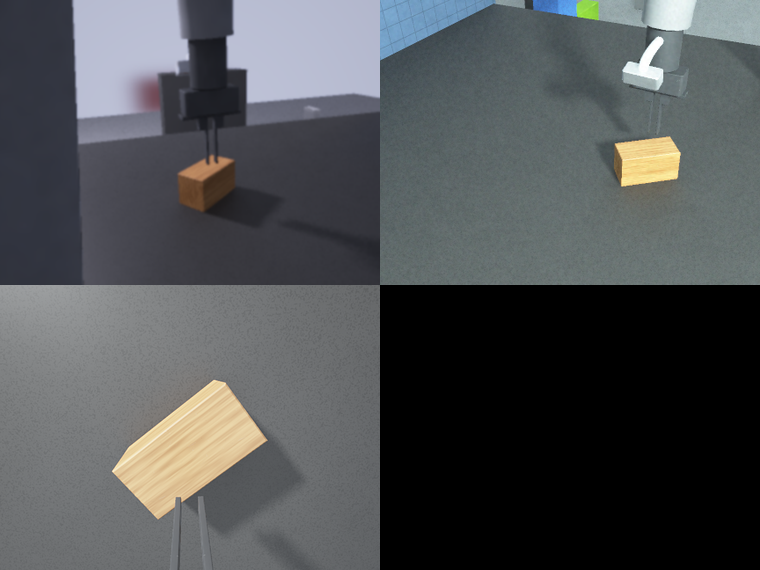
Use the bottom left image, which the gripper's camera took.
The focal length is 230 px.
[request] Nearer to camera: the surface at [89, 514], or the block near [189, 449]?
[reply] block near [189, 449]
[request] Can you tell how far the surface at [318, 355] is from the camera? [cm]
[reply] 20.7
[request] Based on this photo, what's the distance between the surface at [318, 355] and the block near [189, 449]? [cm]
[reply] 14.9
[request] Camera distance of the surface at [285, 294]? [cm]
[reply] 19.4
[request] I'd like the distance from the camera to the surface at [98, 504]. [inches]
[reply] 9.2
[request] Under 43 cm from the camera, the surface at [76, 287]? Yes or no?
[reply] Yes
